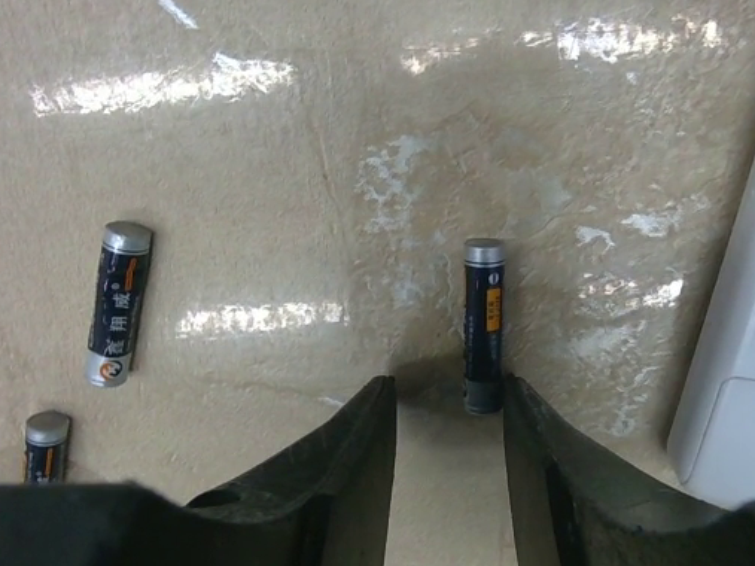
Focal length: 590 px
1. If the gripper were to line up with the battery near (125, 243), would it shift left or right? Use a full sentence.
The battery near (125, 243) lies to the gripper's left.
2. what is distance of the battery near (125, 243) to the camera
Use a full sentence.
The battery near (125, 243) has a depth from the camera of 135 millimeters.
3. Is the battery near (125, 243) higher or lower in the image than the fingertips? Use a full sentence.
In the image, the battery near (125, 243) appears higher than the fingertips.
